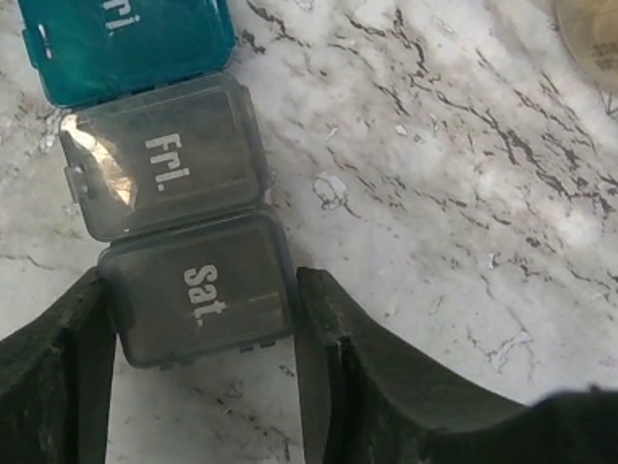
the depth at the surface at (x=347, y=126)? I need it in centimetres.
15 centimetres, roughly.
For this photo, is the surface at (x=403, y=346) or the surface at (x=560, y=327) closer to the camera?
The surface at (x=403, y=346) is the nearer one.
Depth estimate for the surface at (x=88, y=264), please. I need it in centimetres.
It's 15 centimetres away.
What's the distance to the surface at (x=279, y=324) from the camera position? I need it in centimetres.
The camera is 13 centimetres from the surface at (x=279, y=324).
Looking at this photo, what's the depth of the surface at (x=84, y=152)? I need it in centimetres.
12 centimetres or so.
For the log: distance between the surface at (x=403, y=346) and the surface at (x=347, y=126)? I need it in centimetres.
I get 6 centimetres.
